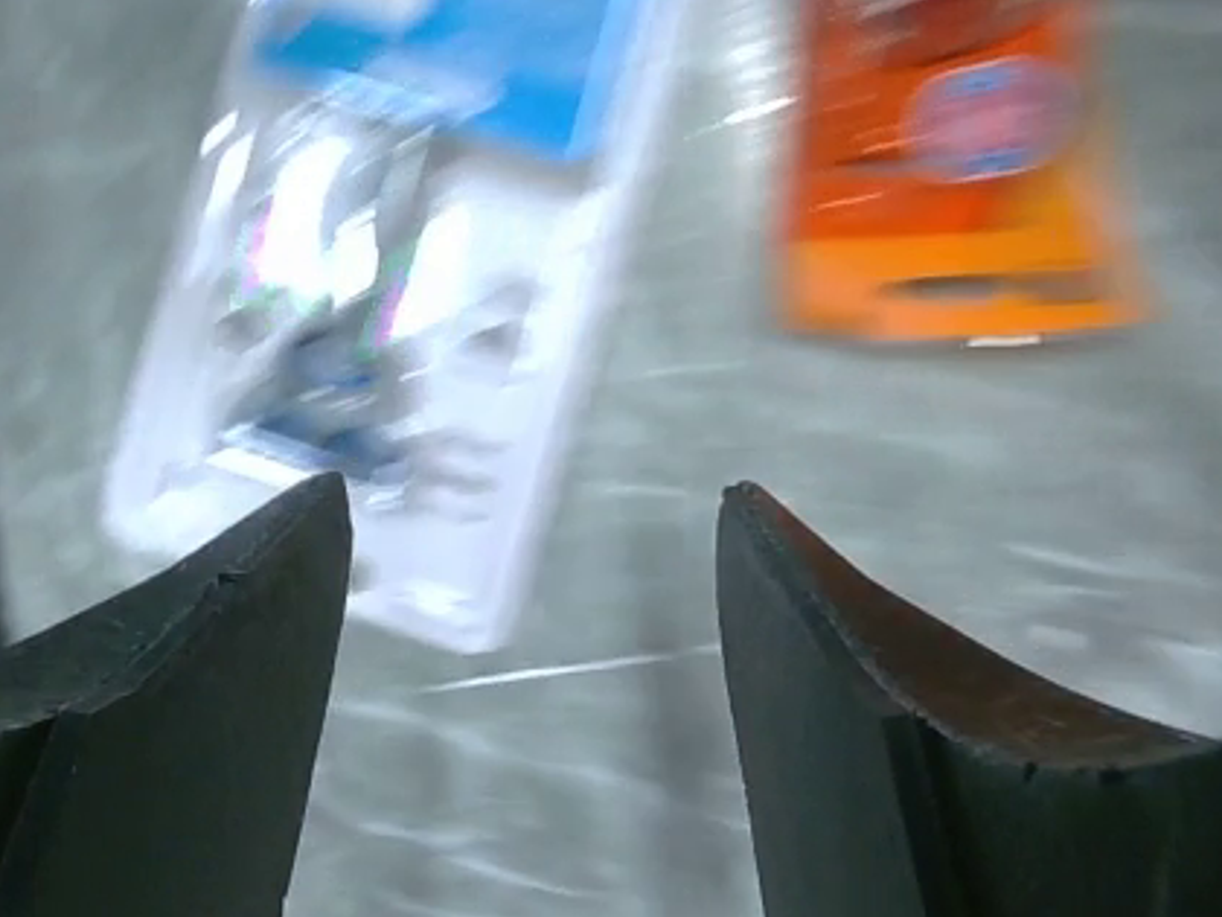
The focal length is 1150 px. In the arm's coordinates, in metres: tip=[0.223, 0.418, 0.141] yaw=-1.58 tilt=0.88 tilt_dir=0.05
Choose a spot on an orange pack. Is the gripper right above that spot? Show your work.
Orange pack: pixel (955, 187)
Where the gripper would land: (587, 440)
Error right in the picture ≈ 0.081 m
Error up in the picture ≈ 0.057 m
Picture right, in the arm's axes = (cos(yaw), sin(yaw)) = (cos(-1.58), sin(-1.58)) = (-0.009, -1.000)
Picture up, in the arm's axes = (-sin(yaw), cos(yaw)) = (1.000, -0.009)
Move = error right × picture right + error up × picture up = 0.081 × (-0.009, -1.000) + 0.057 × (1.000, -0.009) = (0.056, -0.082) m
Goal = tip + move = (0.223, 0.418) + (0.056, -0.082) = (0.279, 0.336) m
Distance to move = √(0.056² + (-0.082)²) = 0.099 m
Lined up (within 0.02 m)? 0.099 ≥ 0.02, so no
